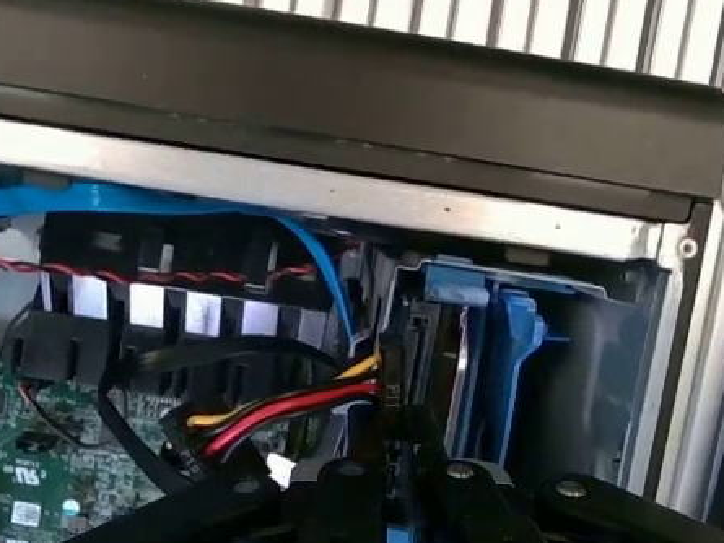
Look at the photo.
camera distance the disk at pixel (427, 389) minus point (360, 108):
2.8 cm
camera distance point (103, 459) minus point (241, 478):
21.1 cm
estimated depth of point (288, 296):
22.7 cm
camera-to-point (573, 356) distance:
21.5 cm
